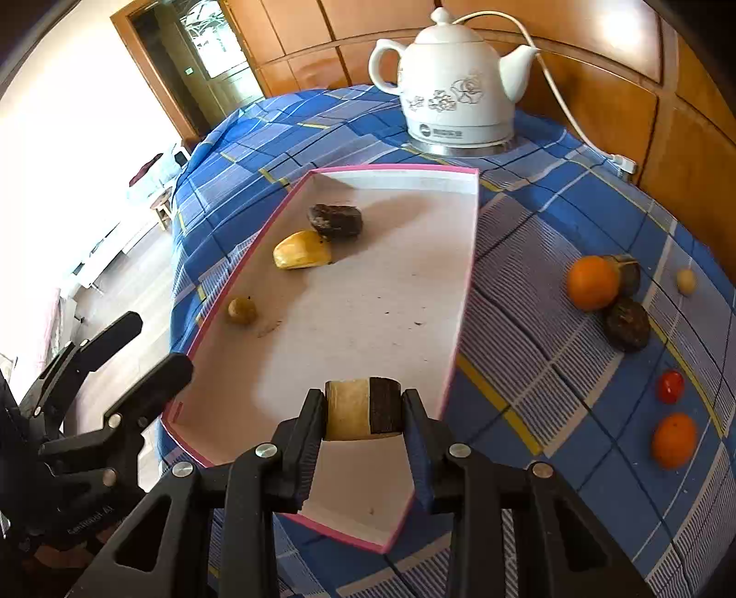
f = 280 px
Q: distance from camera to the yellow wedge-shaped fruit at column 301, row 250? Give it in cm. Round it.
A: Roughly 22 cm from the viewpoint.
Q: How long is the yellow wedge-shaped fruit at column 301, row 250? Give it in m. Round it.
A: Best guess, 0.05 m.
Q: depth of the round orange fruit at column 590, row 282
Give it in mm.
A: 145 mm.
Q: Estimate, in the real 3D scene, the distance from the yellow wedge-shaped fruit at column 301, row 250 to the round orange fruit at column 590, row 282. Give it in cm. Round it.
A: I'd say 22 cm.
